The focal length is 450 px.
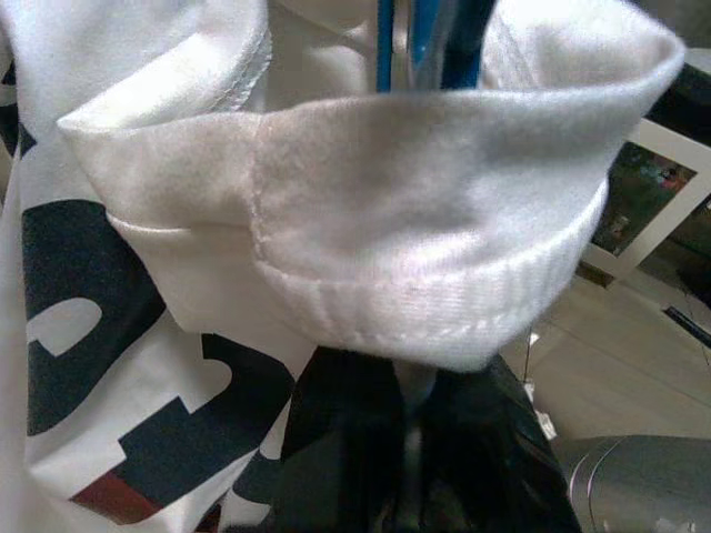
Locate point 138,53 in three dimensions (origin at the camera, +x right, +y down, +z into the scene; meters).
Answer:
(-0.049, -0.047, 0.099)

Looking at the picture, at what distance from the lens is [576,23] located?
7.2 cm

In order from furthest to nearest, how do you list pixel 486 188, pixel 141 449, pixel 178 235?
pixel 141 449, pixel 178 235, pixel 486 188

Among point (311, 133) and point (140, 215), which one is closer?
point (311, 133)

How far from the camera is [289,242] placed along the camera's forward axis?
6.2 centimetres

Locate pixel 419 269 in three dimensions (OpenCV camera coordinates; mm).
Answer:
(8, 0, 57)

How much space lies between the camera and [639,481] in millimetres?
270

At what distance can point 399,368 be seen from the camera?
6.4 centimetres

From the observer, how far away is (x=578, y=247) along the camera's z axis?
0.06 m

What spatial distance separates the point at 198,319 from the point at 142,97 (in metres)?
0.05

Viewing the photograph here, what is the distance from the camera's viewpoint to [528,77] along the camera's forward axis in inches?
2.90

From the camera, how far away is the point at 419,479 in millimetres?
65

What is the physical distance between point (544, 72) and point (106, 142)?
0.08m

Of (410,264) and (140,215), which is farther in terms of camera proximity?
(140,215)

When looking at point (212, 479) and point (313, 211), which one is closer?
point (313, 211)

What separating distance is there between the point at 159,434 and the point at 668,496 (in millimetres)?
277

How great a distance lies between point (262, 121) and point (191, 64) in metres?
0.04

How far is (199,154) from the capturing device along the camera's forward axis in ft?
0.23

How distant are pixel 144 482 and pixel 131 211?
105mm

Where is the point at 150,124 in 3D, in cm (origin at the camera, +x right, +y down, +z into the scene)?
(-3.8, -2.6, 8.2)

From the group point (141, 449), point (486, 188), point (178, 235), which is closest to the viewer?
point (486, 188)

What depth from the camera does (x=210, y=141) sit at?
68 millimetres

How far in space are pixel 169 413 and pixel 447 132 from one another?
13.2 cm
